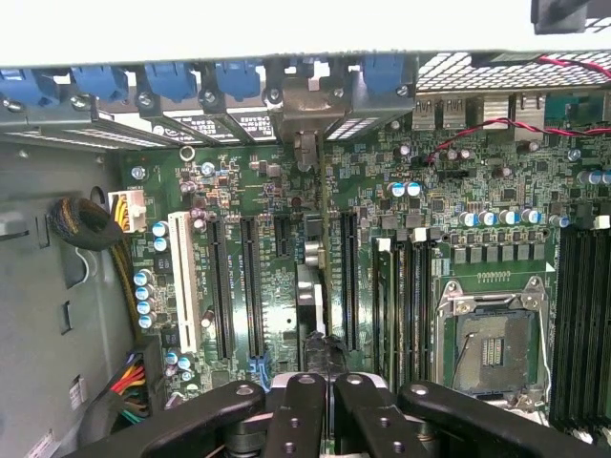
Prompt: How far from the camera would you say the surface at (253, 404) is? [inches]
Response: 3.8 inches

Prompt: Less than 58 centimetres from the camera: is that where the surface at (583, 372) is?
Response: Yes

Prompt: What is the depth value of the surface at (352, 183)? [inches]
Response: 9.1 inches

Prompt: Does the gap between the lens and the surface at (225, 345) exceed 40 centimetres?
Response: No

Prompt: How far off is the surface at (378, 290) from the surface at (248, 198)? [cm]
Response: 10.0 centimetres

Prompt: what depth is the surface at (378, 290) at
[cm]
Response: 24.0 centimetres

